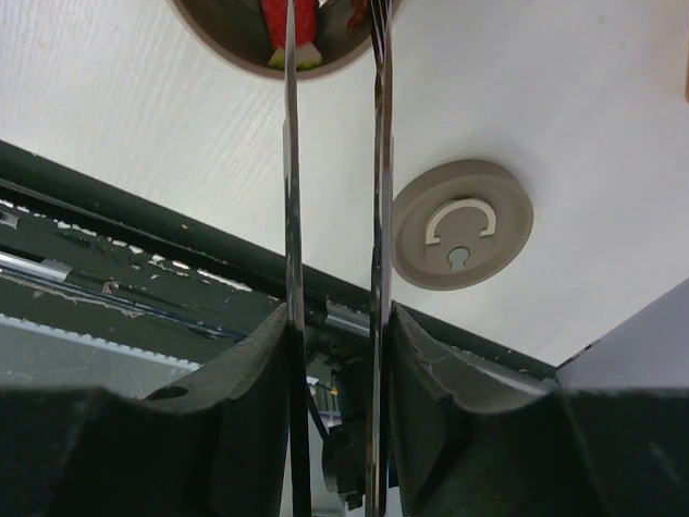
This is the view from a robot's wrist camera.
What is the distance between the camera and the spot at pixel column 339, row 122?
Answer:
27.6 cm.
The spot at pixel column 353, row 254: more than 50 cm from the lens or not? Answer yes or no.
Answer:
No.
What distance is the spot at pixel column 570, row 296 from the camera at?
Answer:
43.0 cm.
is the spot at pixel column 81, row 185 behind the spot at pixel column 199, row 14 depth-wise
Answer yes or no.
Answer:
Yes.
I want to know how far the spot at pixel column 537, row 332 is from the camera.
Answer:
46.4 cm.
